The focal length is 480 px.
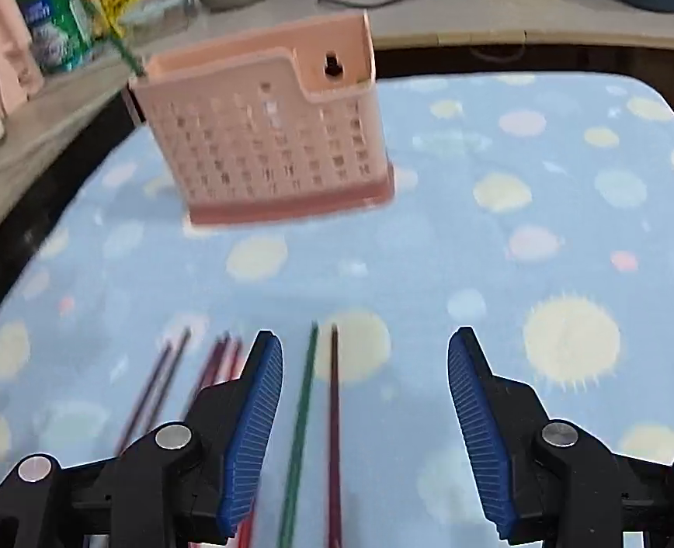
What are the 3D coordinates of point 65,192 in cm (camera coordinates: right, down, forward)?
(-43.3, -11.8, 67.0)

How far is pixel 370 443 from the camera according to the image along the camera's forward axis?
25.7 cm

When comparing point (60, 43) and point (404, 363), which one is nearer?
point (404, 363)

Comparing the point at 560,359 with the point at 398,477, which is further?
the point at 560,359

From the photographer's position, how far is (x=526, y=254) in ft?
1.048

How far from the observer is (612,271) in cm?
29.0

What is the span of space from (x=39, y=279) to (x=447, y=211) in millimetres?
400

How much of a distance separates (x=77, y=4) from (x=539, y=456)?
101.6 centimetres

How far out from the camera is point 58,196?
25.96 inches

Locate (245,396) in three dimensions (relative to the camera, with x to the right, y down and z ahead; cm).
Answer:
(-1.9, 2.5, 9.6)

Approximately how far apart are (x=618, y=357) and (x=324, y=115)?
0.847 feet

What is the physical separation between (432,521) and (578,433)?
0.569ft

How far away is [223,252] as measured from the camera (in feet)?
1.283

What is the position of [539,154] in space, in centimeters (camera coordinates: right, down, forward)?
(18.0, -10.5, 39.3)

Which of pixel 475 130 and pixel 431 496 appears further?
pixel 475 130

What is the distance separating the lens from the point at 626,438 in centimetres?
21.7

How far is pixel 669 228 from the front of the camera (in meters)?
0.300

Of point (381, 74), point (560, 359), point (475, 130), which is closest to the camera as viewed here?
point (560, 359)

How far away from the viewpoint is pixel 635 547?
6.92 inches

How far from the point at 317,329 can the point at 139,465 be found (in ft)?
0.809

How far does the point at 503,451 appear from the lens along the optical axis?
77 millimetres

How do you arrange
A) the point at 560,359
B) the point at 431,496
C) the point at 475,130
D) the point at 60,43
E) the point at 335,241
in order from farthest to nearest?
the point at 60,43, the point at 475,130, the point at 335,241, the point at 560,359, the point at 431,496

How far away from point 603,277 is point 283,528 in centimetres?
25.3
